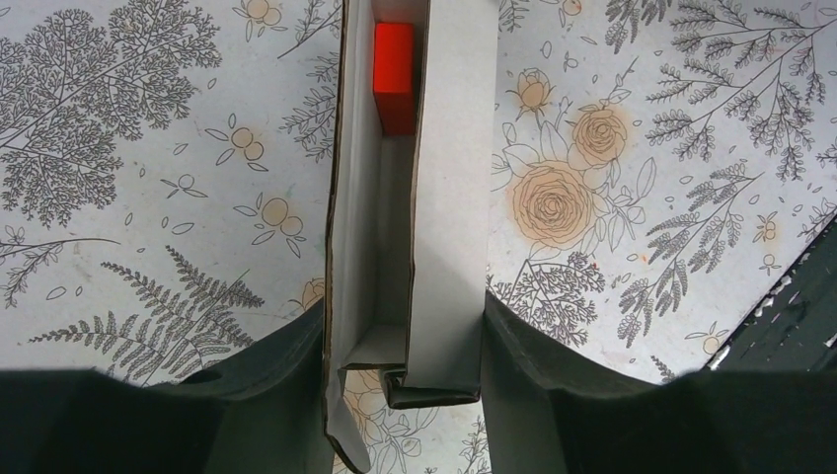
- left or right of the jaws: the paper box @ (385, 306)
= left
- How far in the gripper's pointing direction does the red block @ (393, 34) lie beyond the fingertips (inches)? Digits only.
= 2.6
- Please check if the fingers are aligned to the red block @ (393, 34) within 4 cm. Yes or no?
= No
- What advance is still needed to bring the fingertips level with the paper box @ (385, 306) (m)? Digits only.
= 0.008
